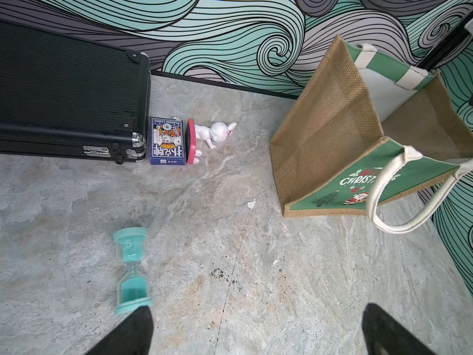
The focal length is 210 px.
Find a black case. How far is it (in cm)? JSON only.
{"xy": [55, 91], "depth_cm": 31.1}
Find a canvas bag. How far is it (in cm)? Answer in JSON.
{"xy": [347, 162], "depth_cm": 29.6}
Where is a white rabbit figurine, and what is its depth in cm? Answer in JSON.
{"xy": [216, 133], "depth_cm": 42.0}
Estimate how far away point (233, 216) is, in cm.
39.5
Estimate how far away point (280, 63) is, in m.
0.565
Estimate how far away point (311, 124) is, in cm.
36.2
